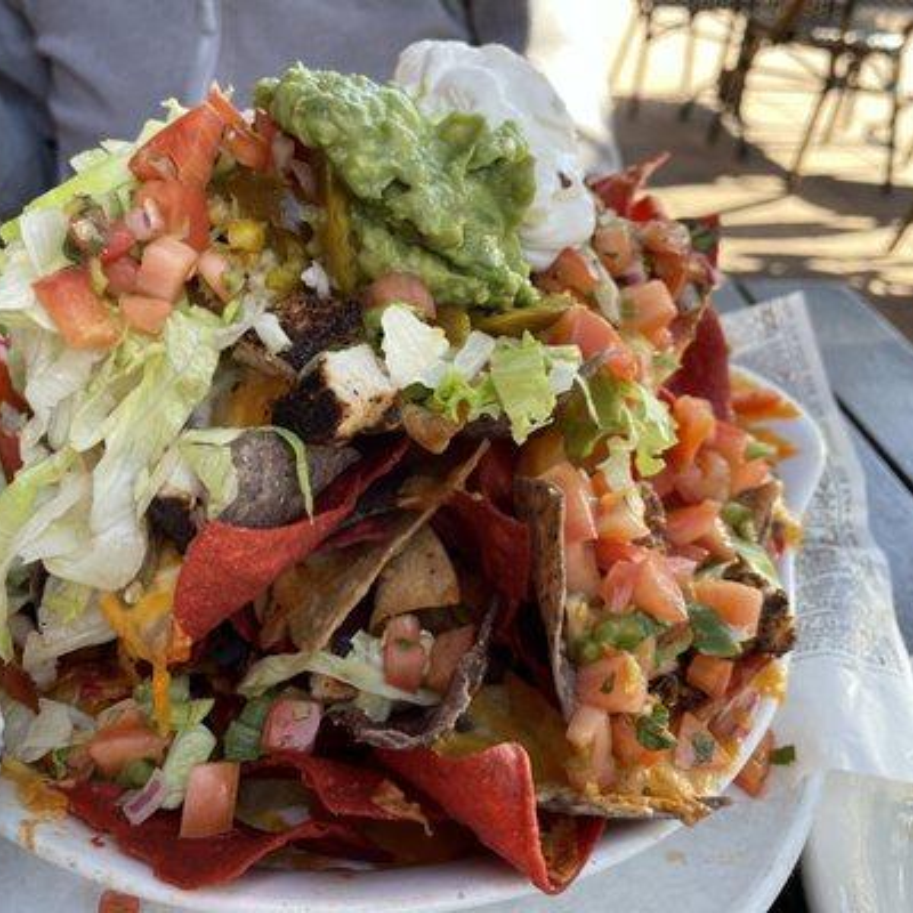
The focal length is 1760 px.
- The guacamole seen at column 416, row 183: how long?
- 8.4 centimeters
- Which of these two is further from the camera: the guacamole seen at column 416, row 183, the sour cream seen at column 532, row 117?
- the sour cream
- real length of the diced tomato seen at column 594, row 341?
- 2.5 centimeters
